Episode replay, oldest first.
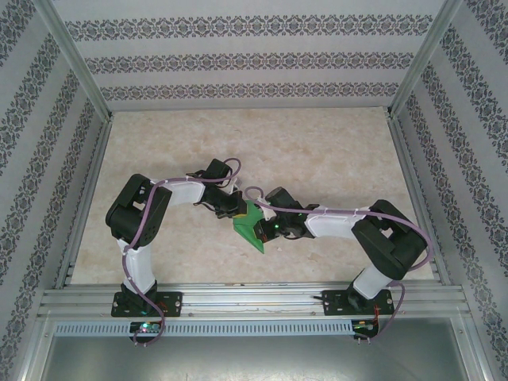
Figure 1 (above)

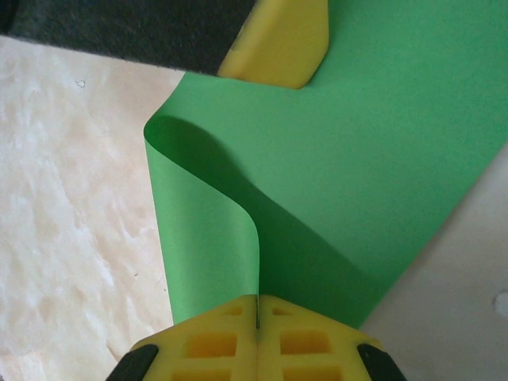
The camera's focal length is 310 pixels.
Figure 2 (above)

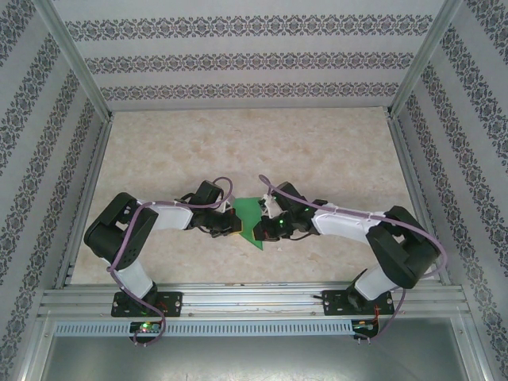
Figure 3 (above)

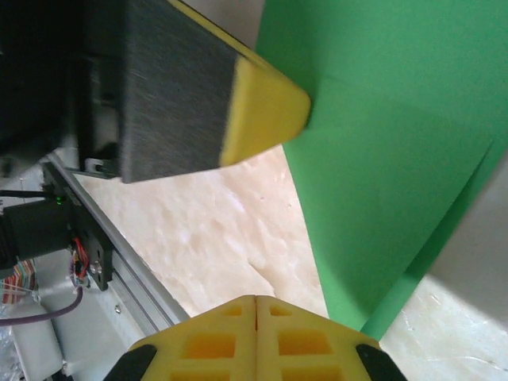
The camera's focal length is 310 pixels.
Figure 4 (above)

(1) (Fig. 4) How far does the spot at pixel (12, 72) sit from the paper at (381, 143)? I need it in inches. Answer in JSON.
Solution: {"answer_in": 4.1}
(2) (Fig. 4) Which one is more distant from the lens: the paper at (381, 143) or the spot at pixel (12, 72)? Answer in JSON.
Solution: {"answer": "paper at (381, 143)"}
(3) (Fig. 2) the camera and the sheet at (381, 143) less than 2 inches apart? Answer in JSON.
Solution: {"answer": false}
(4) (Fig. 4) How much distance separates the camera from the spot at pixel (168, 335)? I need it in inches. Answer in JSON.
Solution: {"answer_in": 2.7}
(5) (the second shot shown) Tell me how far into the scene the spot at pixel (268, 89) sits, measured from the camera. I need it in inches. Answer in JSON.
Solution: {"answer_in": 3.8}
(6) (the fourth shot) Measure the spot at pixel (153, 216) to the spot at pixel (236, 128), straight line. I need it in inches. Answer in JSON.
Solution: {"answer_in": 6.2}
